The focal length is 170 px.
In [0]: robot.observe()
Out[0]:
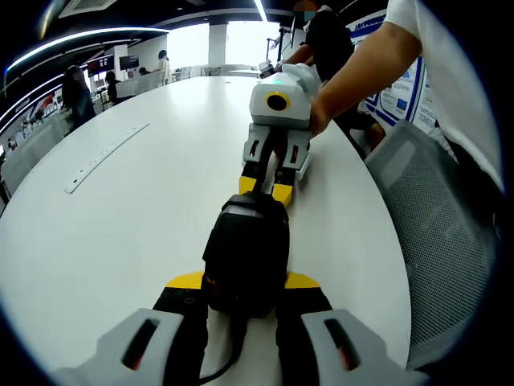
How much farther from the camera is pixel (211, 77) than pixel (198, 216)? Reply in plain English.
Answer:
Taking pixel (198, 216) as the reference, pixel (211, 77) is farther away by 116.7 cm.
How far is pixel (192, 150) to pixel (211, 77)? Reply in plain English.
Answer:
Pixel (211, 77) lies at a distance from pixel (192, 150) of about 154.2 cm.
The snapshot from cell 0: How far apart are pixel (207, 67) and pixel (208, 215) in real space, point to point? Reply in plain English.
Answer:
The actual distance between pixel (207, 67) and pixel (208, 215) is close to 580.3 cm.
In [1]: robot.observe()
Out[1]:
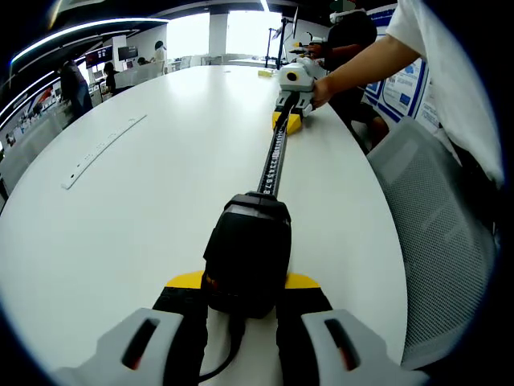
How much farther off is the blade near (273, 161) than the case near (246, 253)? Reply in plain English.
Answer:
The extra depth of the blade near (273, 161) over the case near (246, 253) is 16.9 cm.
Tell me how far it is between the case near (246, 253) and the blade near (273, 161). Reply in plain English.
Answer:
The real-world distance between the case near (246, 253) and the blade near (273, 161) is approximately 18.9 cm.
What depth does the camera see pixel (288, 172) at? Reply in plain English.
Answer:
Looking through the camera, pixel (288, 172) is about 24.6 cm away.
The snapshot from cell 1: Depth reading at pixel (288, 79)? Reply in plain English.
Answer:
The camera depth at pixel (288, 79) is 31.0 cm.
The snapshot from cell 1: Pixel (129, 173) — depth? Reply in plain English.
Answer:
From the lens, pixel (129, 173) is about 21.6 cm away.
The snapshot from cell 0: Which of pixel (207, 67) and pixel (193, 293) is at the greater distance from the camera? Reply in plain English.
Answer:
Measured from the camera, the farther of pixel (207, 67) and pixel (193, 293) is pixel (207, 67).
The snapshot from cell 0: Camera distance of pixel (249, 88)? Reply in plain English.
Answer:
In camera coordinates, pixel (249, 88) has a depth of 87.1 cm.
